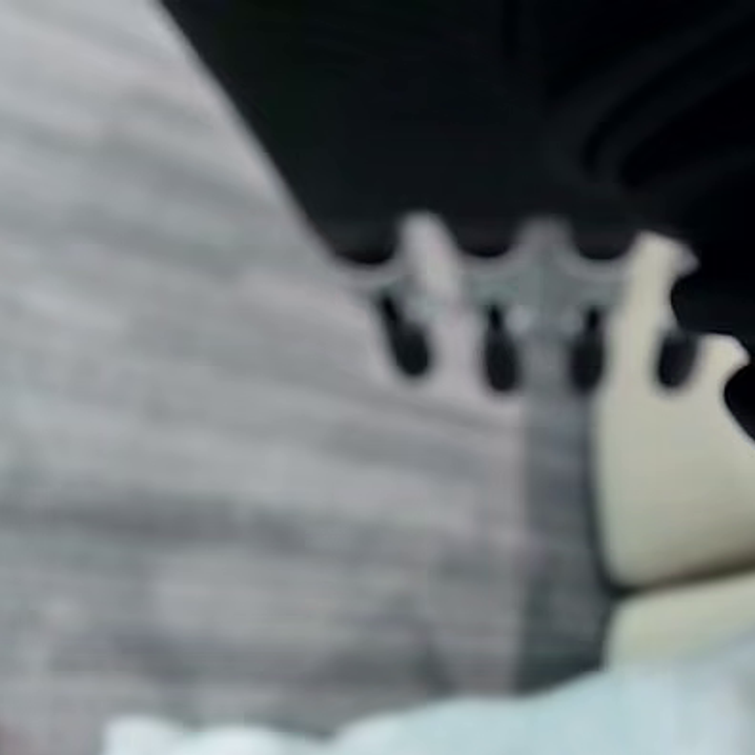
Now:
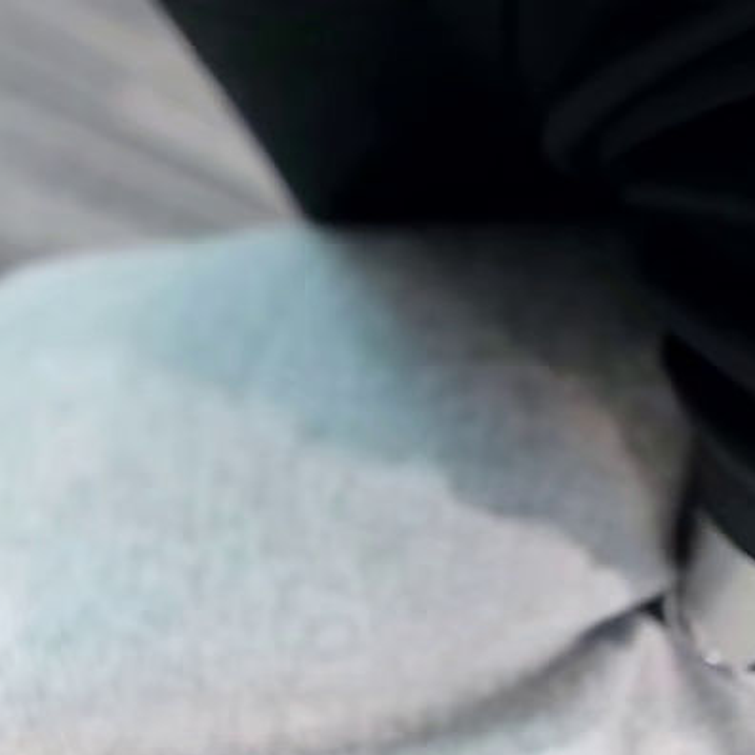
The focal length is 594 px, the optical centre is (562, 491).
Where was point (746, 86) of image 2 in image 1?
on the gripper
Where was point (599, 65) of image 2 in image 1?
on the gripper
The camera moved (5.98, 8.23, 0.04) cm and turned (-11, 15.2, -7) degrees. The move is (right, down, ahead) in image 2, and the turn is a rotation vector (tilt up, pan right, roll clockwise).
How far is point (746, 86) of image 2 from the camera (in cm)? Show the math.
Same point in image 1: it moves with the camera, so can't triangulate
Depth: about 5.6 cm
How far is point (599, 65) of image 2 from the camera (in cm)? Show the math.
Same point in image 1: it moves with the camera, so can't triangulate
Depth: about 6.0 cm
